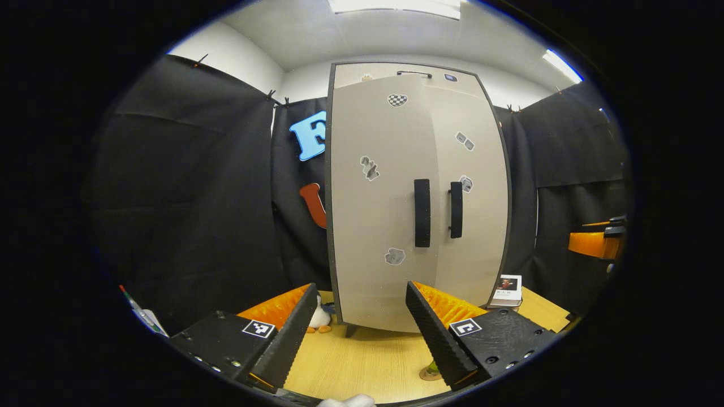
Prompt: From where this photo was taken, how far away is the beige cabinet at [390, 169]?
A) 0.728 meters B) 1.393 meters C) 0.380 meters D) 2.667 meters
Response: C)

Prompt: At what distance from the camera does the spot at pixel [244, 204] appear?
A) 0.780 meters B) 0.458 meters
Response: A)

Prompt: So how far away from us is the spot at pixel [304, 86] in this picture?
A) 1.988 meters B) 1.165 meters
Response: B)

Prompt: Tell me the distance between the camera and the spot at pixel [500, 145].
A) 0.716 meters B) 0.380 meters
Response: B)

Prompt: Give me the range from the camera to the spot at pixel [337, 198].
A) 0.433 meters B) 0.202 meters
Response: A)

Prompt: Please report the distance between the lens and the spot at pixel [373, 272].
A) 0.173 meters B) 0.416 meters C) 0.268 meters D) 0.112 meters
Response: B)

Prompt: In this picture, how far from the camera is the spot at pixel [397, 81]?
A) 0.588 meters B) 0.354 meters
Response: B)

